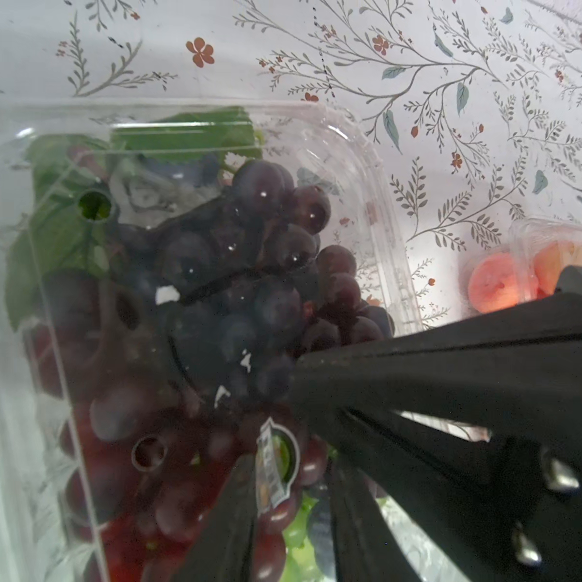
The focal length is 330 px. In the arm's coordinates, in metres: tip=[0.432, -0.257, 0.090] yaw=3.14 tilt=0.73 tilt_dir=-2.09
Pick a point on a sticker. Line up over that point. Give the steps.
Sticker: at (274, 469)
Where the gripper would land: (299, 468)
Gap right in the picture ≈ -0.009 m
Gap up in the picture ≈ 0.002 m
Picture right, in the arm's axes = (cos(yaw), sin(yaw)) = (cos(3.14), sin(3.14)) = (-1.000, 0.002)
Picture up, in the arm's axes = (-sin(yaw), cos(yaw)) = (-0.002, -1.000)
Move = gap right × picture right + gap up × picture up = -0.009 × (-1.000, 0.002) + 0.002 × (-0.002, -1.000) = (0.009, -0.002) m
Target = tip + move = (0.432, -0.257) + (0.009, -0.002) = (0.441, -0.259) m
Length of the move = √(0.009² + (-0.002)²) = 0.009 m
Lined up before moving (within 0.02 m)? 0.009 < 0.02, so yes
